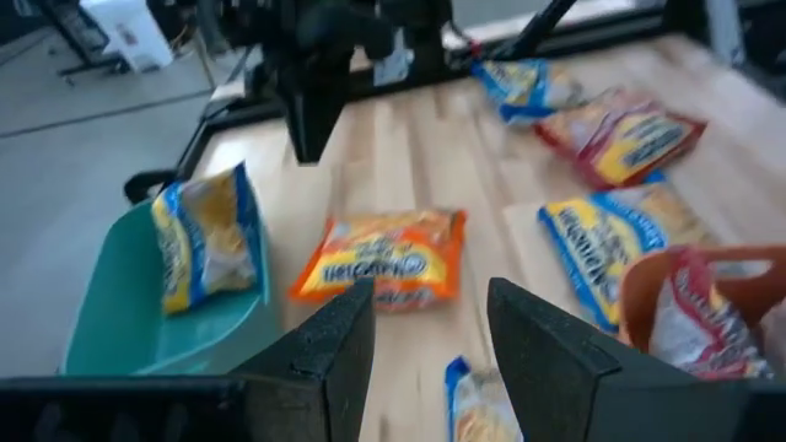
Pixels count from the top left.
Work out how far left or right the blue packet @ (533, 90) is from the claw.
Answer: 6.0 inches to the right
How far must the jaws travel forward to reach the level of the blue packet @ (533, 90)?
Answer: 16.1 inches
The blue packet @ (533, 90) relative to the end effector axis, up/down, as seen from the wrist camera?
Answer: 1.8 inches up
